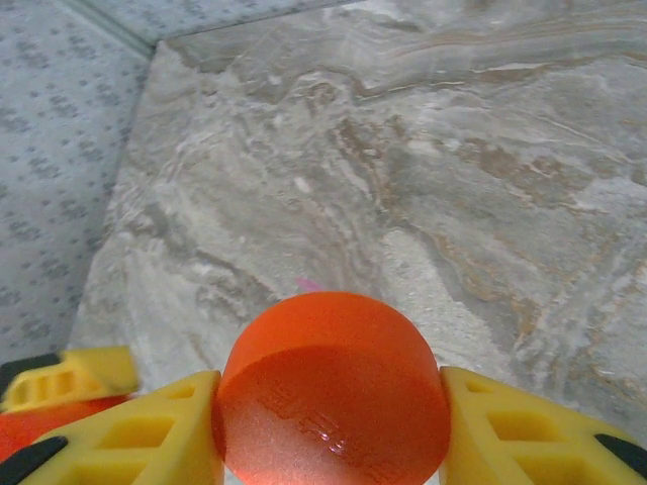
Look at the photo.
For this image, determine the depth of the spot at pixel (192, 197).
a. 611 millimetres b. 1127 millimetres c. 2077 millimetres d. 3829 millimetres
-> a.
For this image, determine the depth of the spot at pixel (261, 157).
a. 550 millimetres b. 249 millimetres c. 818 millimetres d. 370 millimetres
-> a.
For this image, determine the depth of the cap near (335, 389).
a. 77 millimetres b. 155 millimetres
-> a.
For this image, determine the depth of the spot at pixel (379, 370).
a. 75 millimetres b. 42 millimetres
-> a.
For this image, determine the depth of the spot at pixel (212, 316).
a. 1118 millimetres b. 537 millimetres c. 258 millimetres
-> b.
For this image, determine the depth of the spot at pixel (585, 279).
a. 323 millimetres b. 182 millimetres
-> a.
